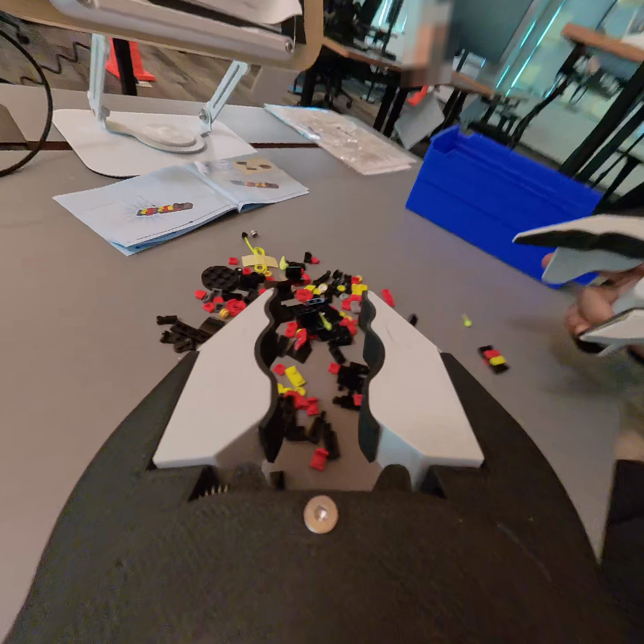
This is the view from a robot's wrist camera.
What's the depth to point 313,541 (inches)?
roughly 2in
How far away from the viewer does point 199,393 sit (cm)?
roughly 8cm
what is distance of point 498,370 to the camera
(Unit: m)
roughly 0.27m
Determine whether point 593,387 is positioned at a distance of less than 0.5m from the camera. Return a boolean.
true
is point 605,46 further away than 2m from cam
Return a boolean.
false
